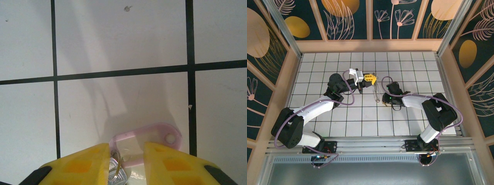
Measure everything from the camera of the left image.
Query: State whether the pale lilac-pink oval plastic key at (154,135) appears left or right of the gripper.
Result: Going by the photo, right.
